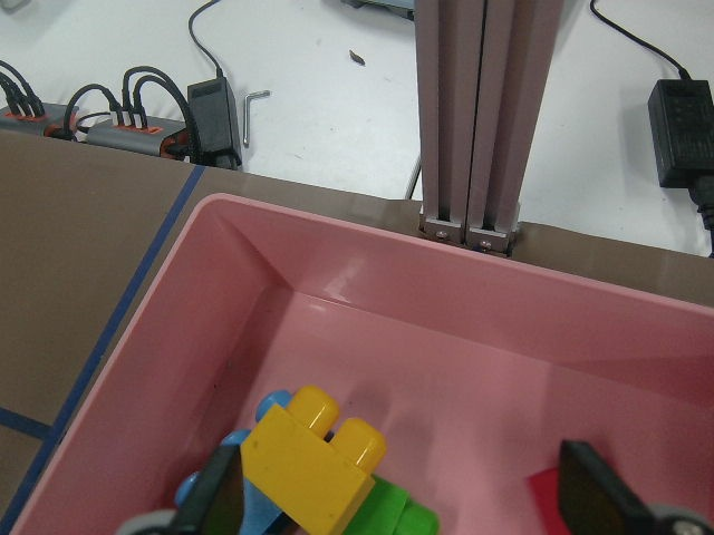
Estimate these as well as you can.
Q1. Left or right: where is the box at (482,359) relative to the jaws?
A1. right

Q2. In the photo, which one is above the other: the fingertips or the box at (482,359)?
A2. the box at (482,359)

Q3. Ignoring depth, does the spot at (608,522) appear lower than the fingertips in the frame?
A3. yes

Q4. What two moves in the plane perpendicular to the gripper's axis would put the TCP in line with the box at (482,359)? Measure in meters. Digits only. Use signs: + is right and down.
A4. [0.067, 0.022]

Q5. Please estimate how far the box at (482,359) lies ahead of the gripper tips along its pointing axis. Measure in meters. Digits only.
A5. 0.176

